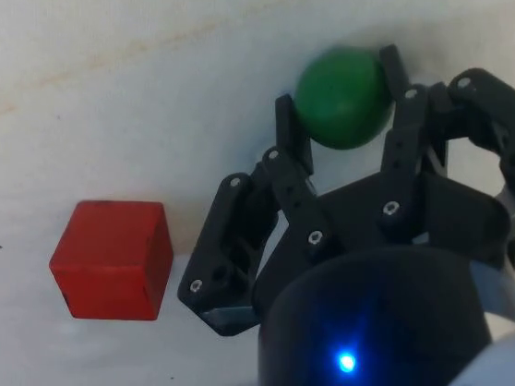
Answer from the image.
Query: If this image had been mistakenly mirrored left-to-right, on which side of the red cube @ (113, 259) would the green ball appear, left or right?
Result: left
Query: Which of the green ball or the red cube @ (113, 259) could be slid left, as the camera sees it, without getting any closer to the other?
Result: the red cube
